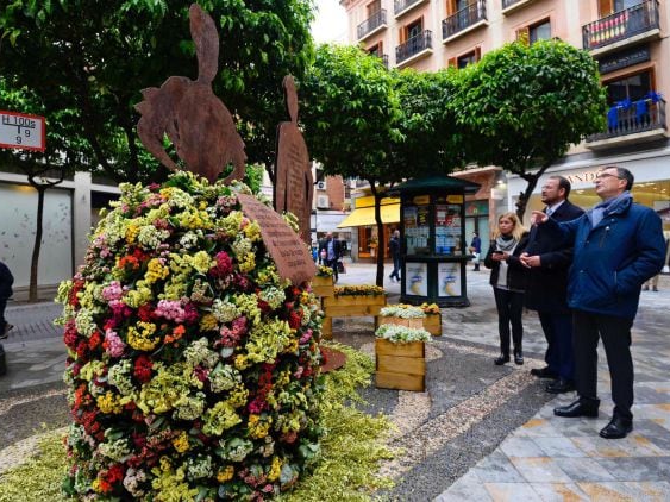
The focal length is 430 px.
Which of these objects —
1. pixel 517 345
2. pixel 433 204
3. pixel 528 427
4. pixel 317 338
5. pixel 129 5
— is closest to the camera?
pixel 317 338

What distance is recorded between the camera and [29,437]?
10.7ft

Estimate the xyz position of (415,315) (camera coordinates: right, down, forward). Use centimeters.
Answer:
(91, 73, 481)

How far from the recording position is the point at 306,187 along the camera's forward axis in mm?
5169

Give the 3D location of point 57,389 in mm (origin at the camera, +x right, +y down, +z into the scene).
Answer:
(-2979, 1488, 4504)

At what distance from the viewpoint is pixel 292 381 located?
7.97 ft

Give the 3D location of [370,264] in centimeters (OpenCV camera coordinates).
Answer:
(230, 88, 2756)

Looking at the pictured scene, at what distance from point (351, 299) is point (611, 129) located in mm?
15173

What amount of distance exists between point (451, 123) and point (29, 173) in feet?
36.8

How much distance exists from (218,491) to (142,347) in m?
0.85

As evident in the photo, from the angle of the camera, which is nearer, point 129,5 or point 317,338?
point 317,338

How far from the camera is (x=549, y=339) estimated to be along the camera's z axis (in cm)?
450

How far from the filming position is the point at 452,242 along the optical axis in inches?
381

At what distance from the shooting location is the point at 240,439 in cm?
215

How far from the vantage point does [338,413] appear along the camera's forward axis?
11.4ft

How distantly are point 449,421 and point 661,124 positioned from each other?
1695 centimetres

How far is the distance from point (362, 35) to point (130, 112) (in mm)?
25168

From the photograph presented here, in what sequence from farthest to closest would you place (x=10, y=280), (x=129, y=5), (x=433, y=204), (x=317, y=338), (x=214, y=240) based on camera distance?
(x=433, y=204) > (x=10, y=280) > (x=129, y=5) > (x=317, y=338) > (x=214, y=240)

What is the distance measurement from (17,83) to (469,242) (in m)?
21.4

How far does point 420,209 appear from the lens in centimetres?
973

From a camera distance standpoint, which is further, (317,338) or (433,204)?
(433,204)

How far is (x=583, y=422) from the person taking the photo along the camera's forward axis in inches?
137

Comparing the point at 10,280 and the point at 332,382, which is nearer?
the point at 332,382
